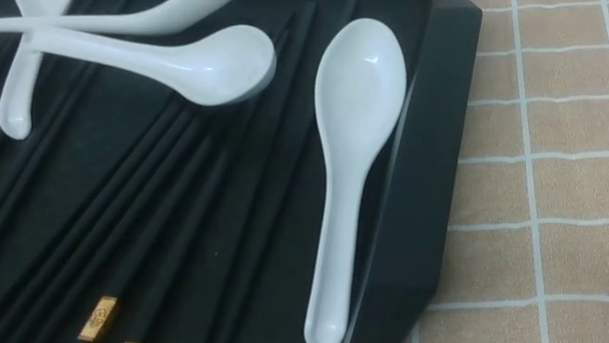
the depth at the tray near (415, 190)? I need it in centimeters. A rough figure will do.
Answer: 32 cm
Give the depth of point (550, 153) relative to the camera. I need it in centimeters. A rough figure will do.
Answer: 36 cm
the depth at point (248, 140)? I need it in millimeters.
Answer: 394 mm
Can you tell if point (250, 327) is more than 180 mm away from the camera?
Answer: yes
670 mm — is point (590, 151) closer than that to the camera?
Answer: yes
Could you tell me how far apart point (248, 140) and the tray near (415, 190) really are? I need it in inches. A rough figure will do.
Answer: 4 in
